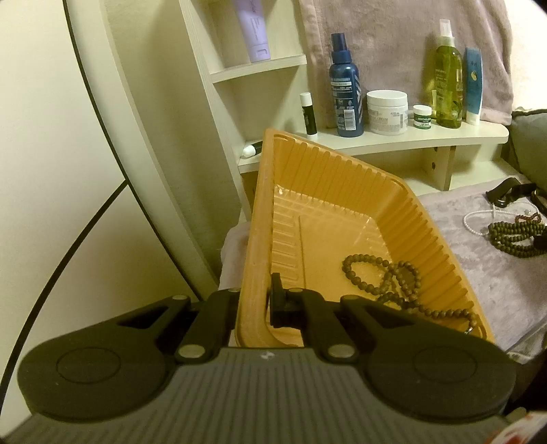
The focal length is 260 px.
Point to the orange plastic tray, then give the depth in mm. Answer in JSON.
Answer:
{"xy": [342, 178], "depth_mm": 309}

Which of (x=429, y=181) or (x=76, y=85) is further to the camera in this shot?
(x=429, y=181)

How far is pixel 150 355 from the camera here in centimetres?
5.3

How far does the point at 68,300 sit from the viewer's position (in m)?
0.242

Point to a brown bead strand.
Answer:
(383,273)

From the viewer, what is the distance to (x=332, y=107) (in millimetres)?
356

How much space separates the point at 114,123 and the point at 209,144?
0.176m

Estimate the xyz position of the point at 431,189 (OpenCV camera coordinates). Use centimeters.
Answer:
(27.9, -4.6, 36.4)

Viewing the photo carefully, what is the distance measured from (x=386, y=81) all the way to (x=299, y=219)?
0.265 m

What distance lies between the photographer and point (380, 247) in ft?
0.938

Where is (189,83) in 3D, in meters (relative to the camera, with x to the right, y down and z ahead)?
(-0.124, -0.214, 0.354)

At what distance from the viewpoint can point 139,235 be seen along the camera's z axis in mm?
429

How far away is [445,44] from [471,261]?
0.319m

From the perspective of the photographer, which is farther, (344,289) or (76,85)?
(76,85)

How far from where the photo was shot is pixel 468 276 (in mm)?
220

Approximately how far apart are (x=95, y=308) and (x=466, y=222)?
1.776 feet

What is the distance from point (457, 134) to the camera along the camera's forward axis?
11.72 inches

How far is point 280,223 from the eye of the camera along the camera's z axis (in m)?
0.255
